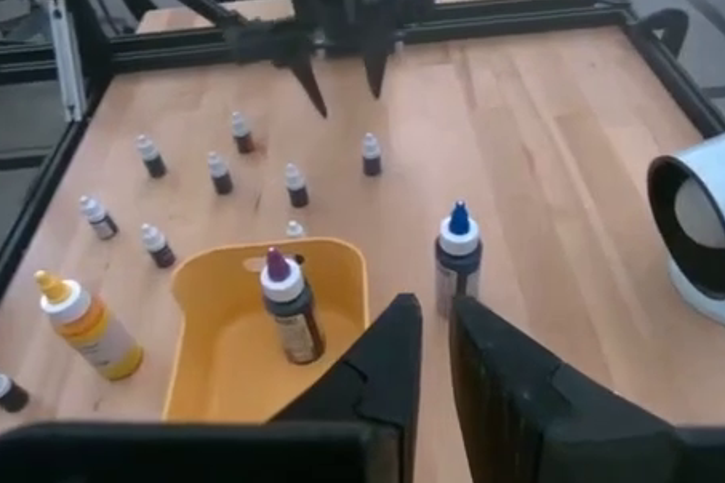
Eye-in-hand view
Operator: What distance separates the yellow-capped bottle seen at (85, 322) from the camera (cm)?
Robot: 36.1 cm
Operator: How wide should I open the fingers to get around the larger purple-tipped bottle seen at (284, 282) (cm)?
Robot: 3.1 cm
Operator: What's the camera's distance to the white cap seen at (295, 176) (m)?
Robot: 0.515 m
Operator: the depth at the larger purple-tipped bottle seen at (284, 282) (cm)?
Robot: 34.8 cm
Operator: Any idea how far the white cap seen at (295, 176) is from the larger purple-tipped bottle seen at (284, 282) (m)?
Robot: 0.191 m
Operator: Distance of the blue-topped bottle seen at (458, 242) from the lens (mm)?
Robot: 365 mm
